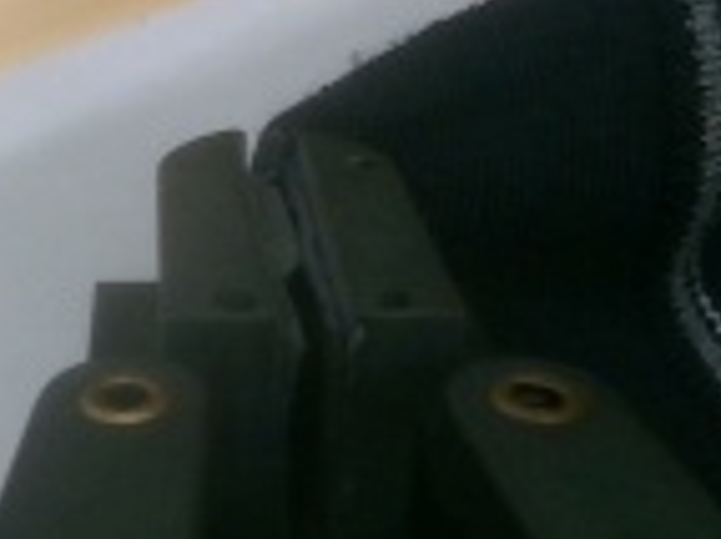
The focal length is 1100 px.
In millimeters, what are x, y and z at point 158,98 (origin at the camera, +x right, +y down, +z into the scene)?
(-56, -47, 296)

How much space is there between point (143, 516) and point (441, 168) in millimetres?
77

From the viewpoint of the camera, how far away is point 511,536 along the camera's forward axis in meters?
0.066

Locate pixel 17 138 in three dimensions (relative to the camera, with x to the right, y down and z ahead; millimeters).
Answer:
(-89, -34, 274)

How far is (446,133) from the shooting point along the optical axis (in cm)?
13.1

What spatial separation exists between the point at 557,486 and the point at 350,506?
0.069ft

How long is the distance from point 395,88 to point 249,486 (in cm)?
5.9

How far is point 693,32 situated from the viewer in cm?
15.2

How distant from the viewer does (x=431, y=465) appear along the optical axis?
78 mm

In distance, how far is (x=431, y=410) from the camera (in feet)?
0.256

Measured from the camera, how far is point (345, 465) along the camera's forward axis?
0.083 meters

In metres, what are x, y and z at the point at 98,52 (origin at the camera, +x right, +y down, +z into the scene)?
(-0.074, -0.061, 0.300)

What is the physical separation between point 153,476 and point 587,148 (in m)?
0.095

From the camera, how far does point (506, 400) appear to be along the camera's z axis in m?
0.076

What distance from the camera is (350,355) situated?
8.1 centimetres

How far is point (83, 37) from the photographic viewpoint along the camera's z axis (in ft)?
1.087

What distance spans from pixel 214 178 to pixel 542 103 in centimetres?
5.3
